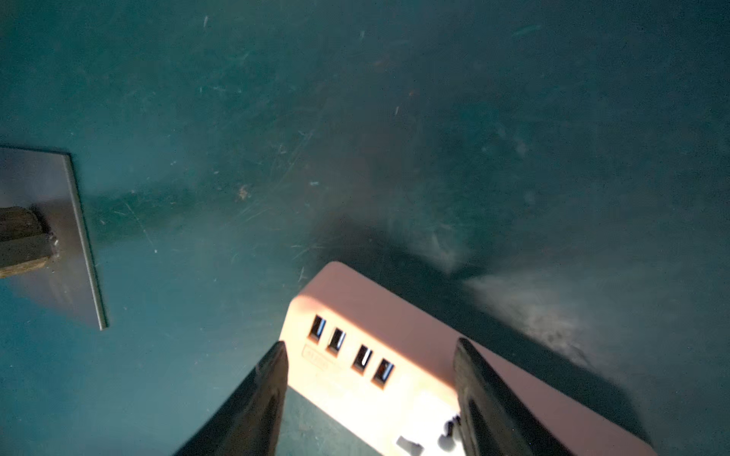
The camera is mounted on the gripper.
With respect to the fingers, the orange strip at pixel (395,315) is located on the right.
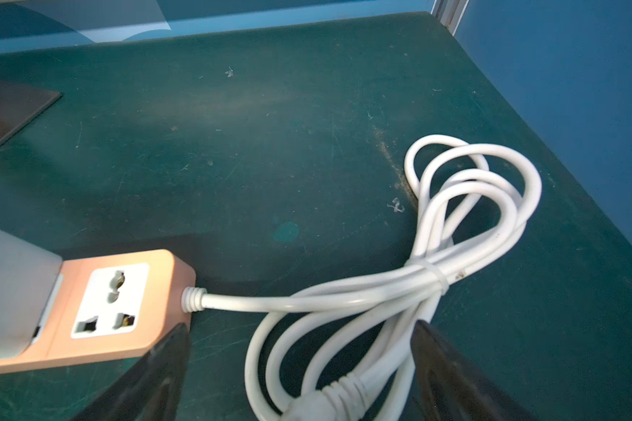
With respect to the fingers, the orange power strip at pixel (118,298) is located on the left.
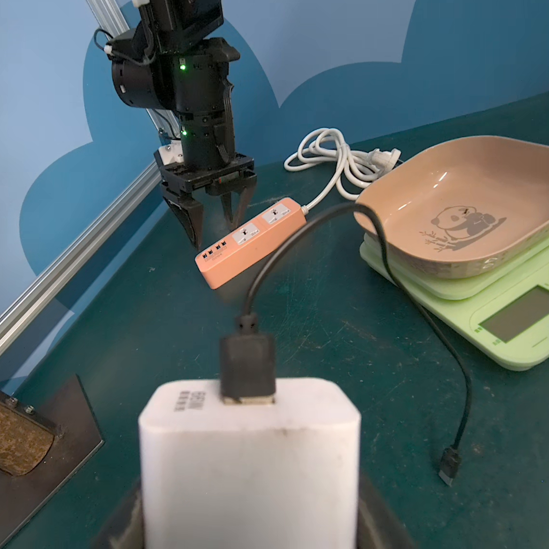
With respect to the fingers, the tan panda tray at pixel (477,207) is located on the right.
